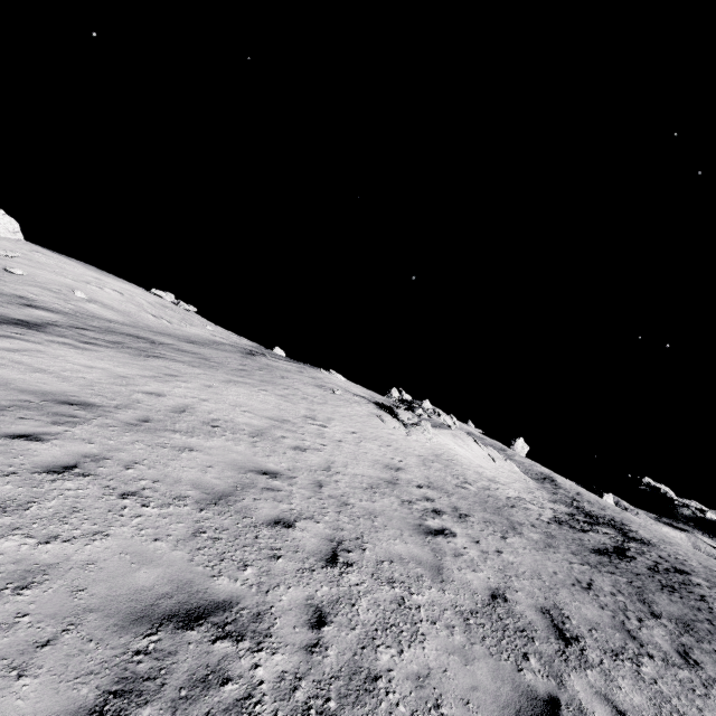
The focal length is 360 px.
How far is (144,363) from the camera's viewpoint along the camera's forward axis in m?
11.9

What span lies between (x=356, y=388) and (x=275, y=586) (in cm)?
2133

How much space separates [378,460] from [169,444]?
7022mm

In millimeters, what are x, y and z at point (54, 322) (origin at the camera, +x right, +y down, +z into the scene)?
(-10751, -1247, 12672)

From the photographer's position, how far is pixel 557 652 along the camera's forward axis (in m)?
5.41

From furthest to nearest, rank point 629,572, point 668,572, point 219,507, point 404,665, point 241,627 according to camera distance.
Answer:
point 668,572 > point 629,572 > point 219,507 > point 404,665 > point 241,627

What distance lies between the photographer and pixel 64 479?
16.0ft

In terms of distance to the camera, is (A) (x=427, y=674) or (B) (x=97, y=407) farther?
(B) (x=97, y=407)

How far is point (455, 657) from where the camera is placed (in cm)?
448

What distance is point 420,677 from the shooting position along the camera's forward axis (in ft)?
12.9

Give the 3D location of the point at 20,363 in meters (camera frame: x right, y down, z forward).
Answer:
(-7.75, 0.12, 8.23)

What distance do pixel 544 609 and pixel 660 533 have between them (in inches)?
1119

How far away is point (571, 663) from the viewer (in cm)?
526

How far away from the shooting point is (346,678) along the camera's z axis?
11.7 ft

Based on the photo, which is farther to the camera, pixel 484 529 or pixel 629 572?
pixel 629 572

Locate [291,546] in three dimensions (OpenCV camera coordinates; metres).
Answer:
(-1.01, 2.87, 5.44)

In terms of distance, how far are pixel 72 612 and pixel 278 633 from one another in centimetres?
191

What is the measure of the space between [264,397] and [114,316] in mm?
10005

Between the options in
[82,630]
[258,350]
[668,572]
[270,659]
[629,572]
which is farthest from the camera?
[258,350]

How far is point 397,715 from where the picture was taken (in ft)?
11.1

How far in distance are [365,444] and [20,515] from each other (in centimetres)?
1028

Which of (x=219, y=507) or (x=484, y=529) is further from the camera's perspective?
(x=484, y=529)

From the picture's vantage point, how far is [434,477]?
13.3 meters
